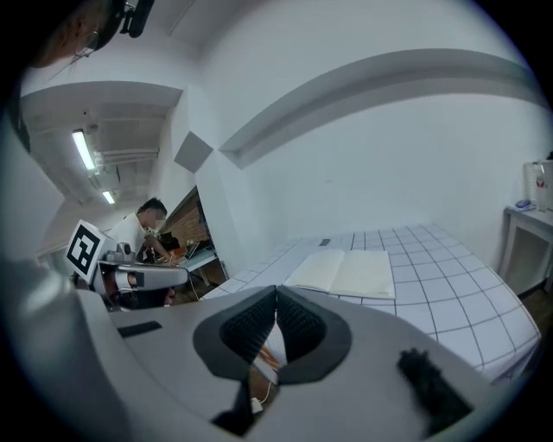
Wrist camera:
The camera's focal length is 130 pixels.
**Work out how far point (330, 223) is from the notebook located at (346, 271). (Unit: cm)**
Approximately 37.1 cm.

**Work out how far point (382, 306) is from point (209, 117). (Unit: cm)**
Approximately 127.2 cm.

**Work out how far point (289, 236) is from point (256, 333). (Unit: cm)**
Approximately 76.5 cm.

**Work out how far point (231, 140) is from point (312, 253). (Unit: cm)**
Approximately 80.2 cm.

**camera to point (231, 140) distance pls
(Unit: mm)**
Its depth is about 721 mm.

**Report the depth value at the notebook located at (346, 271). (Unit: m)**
Close to 0.329 m.

